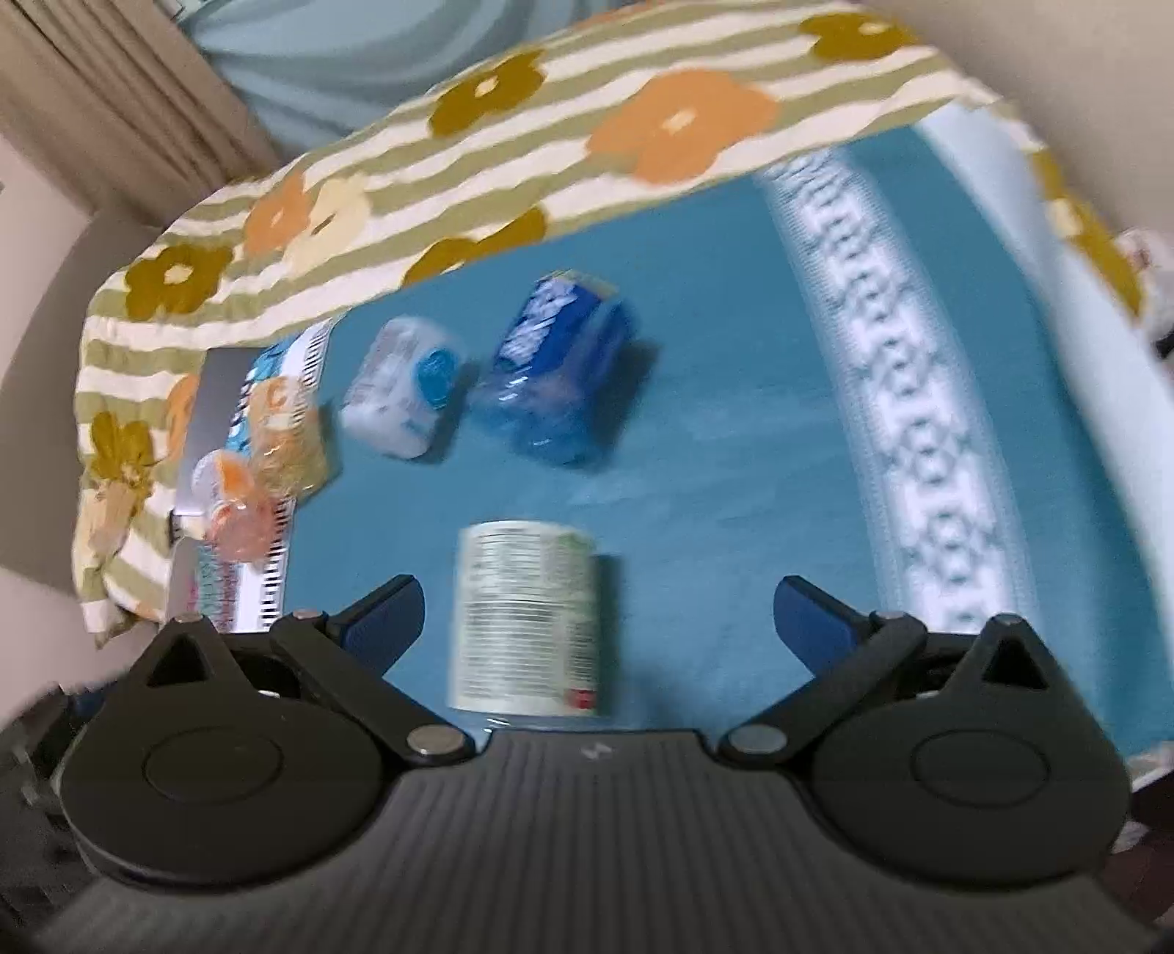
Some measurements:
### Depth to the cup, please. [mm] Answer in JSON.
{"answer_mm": 212}

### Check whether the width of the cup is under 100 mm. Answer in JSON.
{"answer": true}

